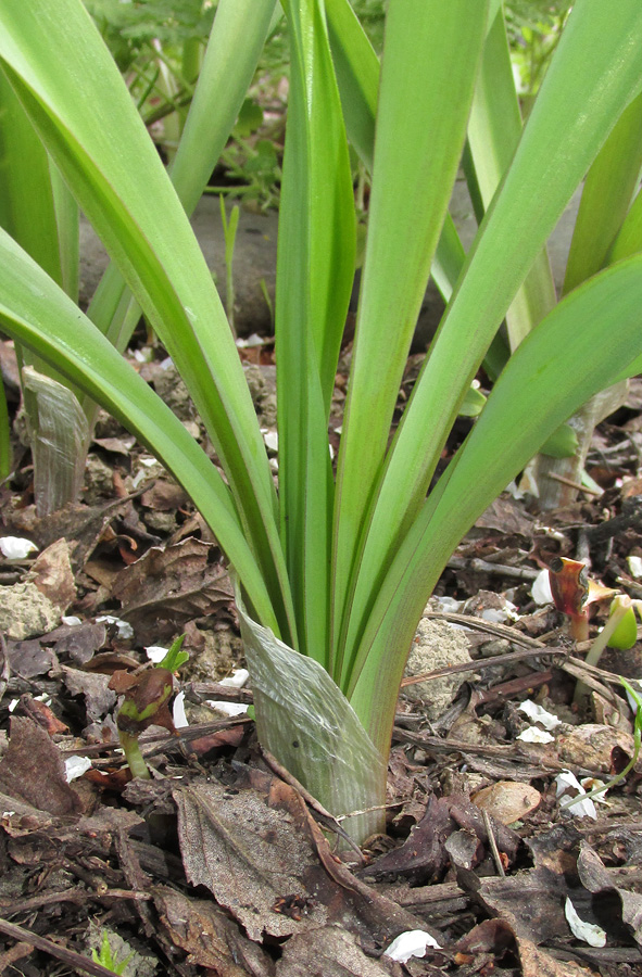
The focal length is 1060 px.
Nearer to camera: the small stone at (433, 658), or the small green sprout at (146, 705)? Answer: the small green sprout
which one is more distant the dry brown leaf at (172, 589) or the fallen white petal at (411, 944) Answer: the dry brown leaf
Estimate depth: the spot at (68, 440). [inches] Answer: 16.9 inches
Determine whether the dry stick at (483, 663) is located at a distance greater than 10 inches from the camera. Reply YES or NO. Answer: YES
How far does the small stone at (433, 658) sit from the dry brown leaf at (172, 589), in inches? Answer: 4.1 inches
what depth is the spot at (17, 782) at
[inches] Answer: 12.1 inches
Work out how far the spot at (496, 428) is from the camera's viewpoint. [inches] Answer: 11.0 inches
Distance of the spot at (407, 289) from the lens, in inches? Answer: 11.4 inches
